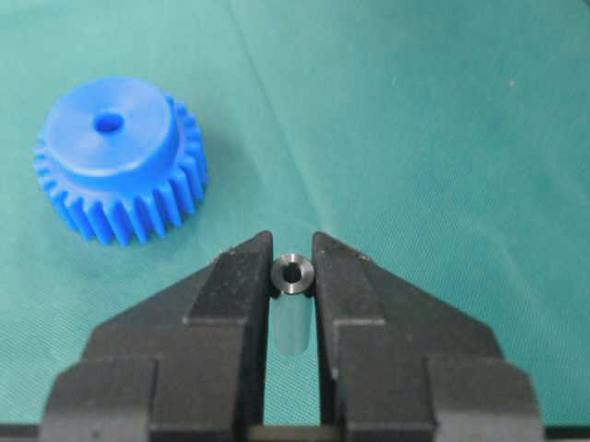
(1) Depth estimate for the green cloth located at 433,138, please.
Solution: About 32.5 centimeters.
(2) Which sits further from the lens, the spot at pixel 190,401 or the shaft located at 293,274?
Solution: The shaft located at 293,274.
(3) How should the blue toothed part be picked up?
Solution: Grip it by the smooth raised round section above the teeth, from opposite sides.
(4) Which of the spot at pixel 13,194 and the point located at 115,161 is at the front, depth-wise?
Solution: The point located at 115,161.
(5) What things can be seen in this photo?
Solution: Blue gear, pale peg, black gripper fingers, green surface
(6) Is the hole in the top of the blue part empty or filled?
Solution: Empty
